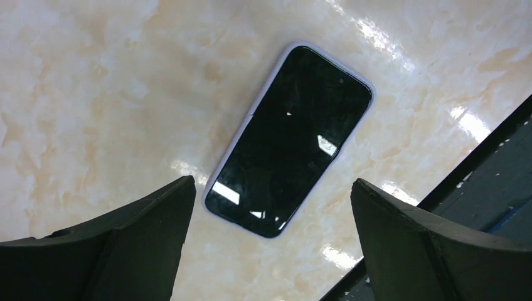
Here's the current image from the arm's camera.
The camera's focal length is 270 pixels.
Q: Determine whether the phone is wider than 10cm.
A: No
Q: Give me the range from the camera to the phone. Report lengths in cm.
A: 19.6cm
